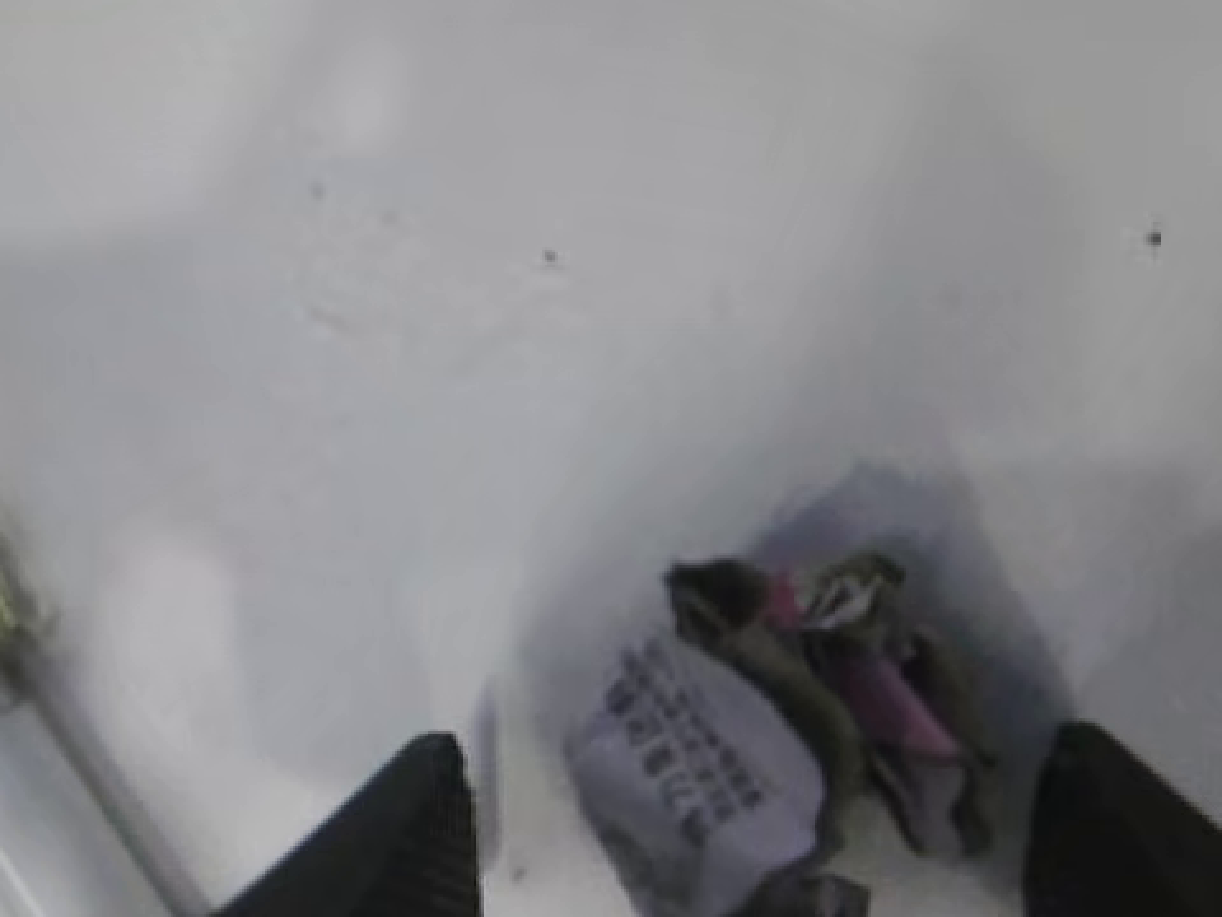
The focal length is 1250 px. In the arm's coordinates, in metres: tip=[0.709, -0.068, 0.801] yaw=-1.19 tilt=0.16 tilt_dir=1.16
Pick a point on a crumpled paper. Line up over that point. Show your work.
Crumpled paper: at (757, 783)
Spot straight below the gripper: (746, 763)
Gap right in the image ≈ 0.003 m
Gap up in the image ≈ 0.011 m
Image right, in the arm's axes = (cos(yaw), sin(yaw)) = (cos(-1.19), sin(-1.19)) = (0.372, -0.928)
Image up, in the arm's axes = (-sin(yaw), cos(yaw)) = (0.928, 0.372)
Move = gap right × image right + gap up × image up = 0.003 × (0.372, -0.928) + 0.011 × (0.928, 0.372) = (0.011, 0.001) m
Target = tip + move = (0.709, -0.068) + (0.011, 0.001) = (0.720, -0.067) m
Length of the move = √(0.011² + 0.001²) = 0.011 m
Lined up before the move (within 0.02 m)? 0.011 < 0.02, so yes
